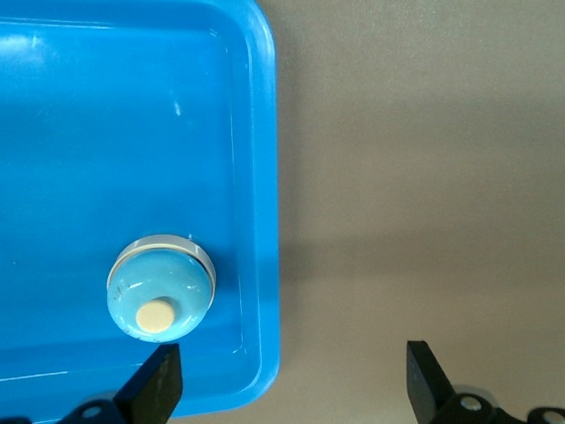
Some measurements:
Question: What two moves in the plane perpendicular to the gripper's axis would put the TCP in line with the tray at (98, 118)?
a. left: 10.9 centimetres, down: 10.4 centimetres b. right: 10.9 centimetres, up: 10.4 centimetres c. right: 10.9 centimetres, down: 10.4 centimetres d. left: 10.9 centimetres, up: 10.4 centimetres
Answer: d

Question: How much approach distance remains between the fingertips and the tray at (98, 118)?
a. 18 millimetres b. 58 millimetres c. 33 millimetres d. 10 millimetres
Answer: b

